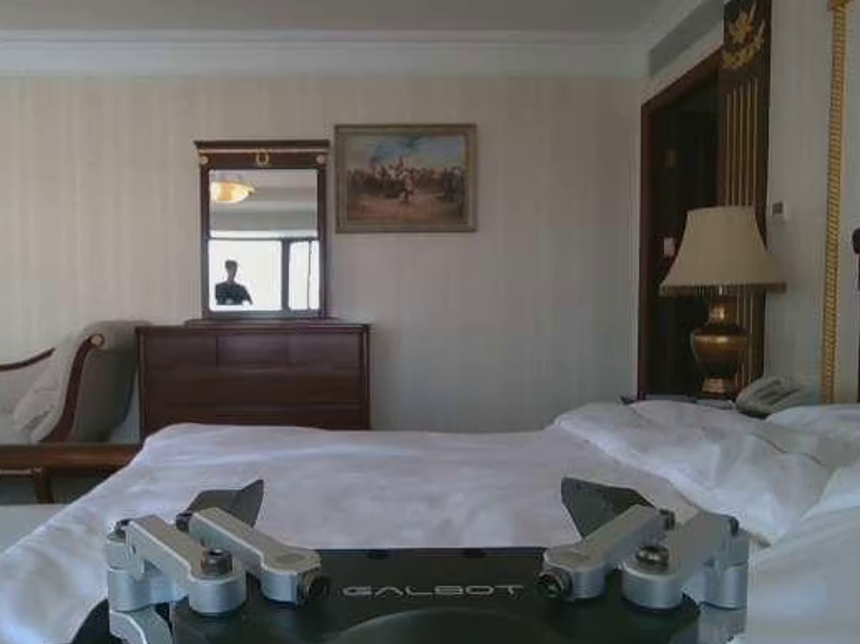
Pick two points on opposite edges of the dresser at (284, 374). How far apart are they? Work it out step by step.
True span ≈ 113.2 cm
Edge pixels: (138, 379), (367, 372)
Span in pixels = √((367 - 138)² + (379 - 372)²) = 229 px
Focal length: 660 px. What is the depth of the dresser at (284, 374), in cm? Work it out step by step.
Depth = focal length × true span / span in pixels = 660 × 113.2 / 229 = 326.3 cm
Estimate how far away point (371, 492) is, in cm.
114.9
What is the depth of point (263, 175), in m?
3.613
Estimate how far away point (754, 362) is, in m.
2.605
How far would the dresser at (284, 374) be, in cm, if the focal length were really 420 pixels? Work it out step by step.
Depth = focal length × true span / span in pixels = 420 × 113.2 / 229 = 207.6 cm
